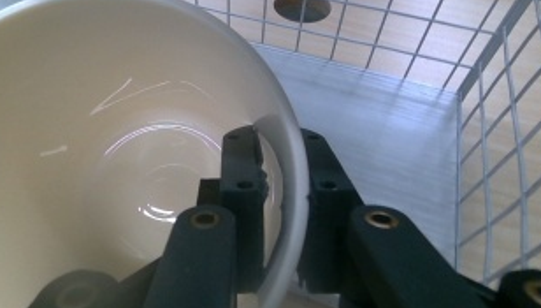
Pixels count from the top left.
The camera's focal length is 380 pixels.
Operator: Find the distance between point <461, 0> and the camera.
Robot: 13.7 inches
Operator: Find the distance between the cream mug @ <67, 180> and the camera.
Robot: 6.3 inches
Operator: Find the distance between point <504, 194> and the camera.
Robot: 9.1 inches
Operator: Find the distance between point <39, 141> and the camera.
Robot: 5.7 inches
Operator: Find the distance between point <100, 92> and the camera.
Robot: 6.0 inches
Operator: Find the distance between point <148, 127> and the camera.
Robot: 6.7 inches
